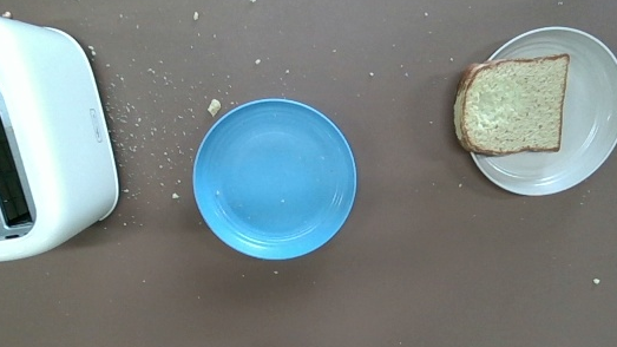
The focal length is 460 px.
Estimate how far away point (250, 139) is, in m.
0.559
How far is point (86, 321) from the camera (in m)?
0.623
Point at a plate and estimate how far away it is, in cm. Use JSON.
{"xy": [273, 165], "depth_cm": 57.0}
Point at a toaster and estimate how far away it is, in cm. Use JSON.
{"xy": [13, 80], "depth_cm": 39.0}
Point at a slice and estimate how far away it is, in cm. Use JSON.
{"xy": [509, 98], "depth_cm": 52.2}
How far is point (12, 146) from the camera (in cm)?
40.2
